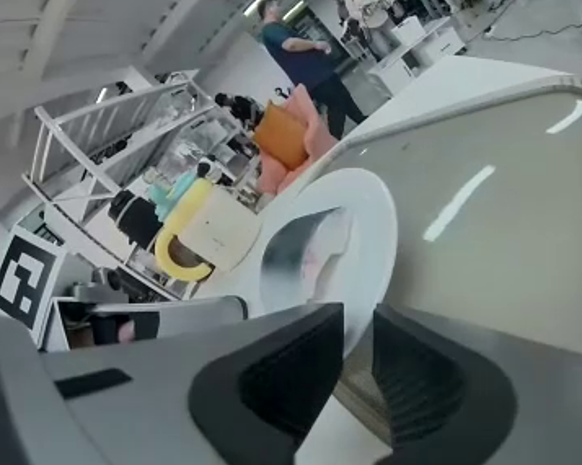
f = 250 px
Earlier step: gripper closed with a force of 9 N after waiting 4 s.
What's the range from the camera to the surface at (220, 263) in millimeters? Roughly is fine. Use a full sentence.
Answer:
The surface at (220, 263) is at a depth of 451 mm.
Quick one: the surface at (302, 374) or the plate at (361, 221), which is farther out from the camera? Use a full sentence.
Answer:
Between the plate at (361, 221) and the surface at (302, 374), the one lying at greater depth is the plate at (361, 221).
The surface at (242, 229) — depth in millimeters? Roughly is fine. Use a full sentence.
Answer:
Along the camera's viewing axis, the surface at (242, 229) is 438 mm out.
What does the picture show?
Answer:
A tilted view past dark gripper fingers of a white plate on a table, with a mug, other items and a person in a workshop-like room behind.
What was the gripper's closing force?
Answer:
9 N
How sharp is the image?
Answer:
Somewhat soft and blurry
